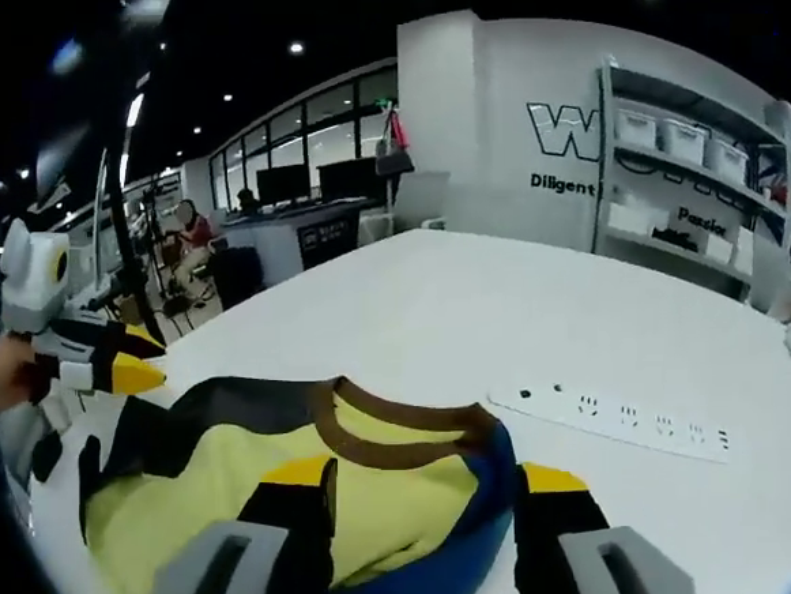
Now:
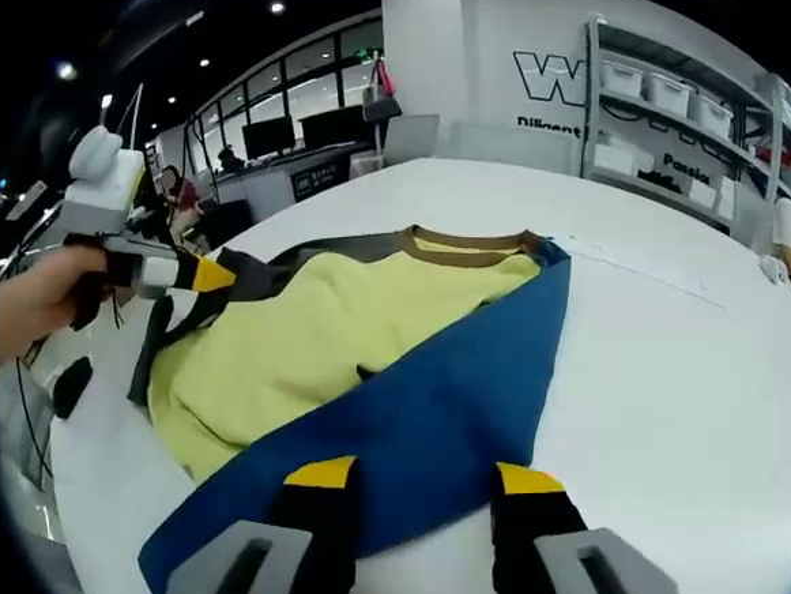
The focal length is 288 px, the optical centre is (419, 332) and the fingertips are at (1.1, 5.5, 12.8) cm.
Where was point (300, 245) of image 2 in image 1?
[216, 382]
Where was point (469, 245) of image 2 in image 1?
[400, 415]
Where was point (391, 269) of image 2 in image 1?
[292, 456]
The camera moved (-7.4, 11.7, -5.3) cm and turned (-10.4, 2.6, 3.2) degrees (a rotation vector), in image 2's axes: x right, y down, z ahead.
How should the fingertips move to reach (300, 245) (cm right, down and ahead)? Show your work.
Match in image 1: (216, 382)
Lens distortion: too large to triangulate
Depth ≈ 28.0 cm
Right of the camera ≈ -12.8 cm
Down from the camera ≈ -9.3 cm
Offset = (right, down, depth) − fingertips = (-12.8, -9.3, 28.0) − (1.1, 5.5, 12.8) = (-13.9, -14.8, 15.2) cm
Would closing now pinch that exact spot? no
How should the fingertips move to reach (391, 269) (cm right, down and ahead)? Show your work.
Match in image 1: (292, 456)
Lens distortion: too large to triangulate
Depth ≈ 25.0 cm
Right of the camera = (x − centre x) × depth ÷ focal length = (391 − 419) × 25.0 ÷ 288 = -2.4 cm
Down from the camera = (y − centre y) × depth ÷ focal length = (269 − 332) × 25.0 ÷ 288 = -5.5 cm
Offset = (right, down, depth) − fingertips = (-2.4, -5.5, 25.0) − (1.1, 5.5, 12.8) = (-3.5, -11.0, 12.2) cm
Would closing now pinch that exact spot? no
